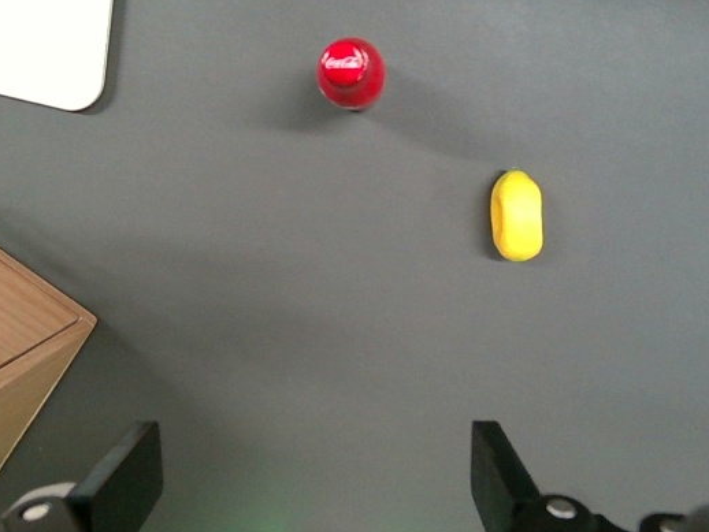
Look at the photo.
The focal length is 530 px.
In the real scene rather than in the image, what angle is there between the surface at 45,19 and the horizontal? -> about 1 deg
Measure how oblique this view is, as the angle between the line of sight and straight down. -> about 15 deg
